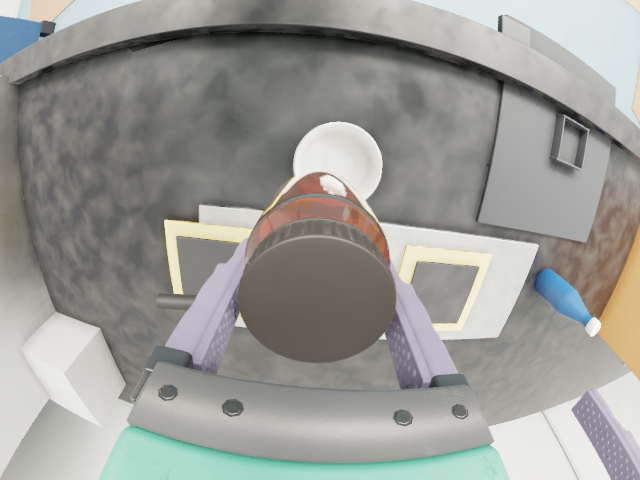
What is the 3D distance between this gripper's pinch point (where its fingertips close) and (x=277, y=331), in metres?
0.073

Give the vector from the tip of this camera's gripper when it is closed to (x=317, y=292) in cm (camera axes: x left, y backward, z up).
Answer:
(-0.2, 7.5, -0.7)

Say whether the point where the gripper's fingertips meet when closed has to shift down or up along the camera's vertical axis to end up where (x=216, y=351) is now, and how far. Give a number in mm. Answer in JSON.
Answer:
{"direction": "down", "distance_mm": 27}

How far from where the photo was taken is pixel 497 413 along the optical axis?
0.589m

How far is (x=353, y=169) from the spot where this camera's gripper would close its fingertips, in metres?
0.194

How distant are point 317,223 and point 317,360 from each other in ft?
0.184

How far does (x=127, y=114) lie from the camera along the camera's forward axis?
30.0 cm

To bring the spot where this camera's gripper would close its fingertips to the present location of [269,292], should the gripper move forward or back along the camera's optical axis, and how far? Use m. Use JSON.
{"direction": "back", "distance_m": 0.075}

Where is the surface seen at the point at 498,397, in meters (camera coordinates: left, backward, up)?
(-0.478, -0.551, -0.421)

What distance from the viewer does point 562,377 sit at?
55.4 centimetres

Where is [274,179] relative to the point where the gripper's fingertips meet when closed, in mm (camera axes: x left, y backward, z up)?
(55, -175, 87)

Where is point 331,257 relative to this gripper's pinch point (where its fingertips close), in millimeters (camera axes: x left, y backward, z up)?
(-7, 80, 5)

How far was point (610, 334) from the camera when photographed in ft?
1.348

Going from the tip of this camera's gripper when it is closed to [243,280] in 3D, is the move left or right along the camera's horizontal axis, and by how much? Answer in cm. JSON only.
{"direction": "left", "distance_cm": 2.3}

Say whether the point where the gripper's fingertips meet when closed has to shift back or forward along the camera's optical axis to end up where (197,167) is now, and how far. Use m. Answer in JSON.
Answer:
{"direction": "forward", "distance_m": 0.167}

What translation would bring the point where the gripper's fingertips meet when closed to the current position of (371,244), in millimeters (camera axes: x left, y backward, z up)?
(-21, 69, 9)

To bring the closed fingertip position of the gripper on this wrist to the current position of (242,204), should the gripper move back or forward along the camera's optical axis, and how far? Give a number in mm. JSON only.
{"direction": "forward", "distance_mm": 187}

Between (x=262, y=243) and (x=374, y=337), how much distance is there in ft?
0.181

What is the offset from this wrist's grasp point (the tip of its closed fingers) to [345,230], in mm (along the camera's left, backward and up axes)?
(-11, 77, 14)

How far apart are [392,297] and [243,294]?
0.052 m
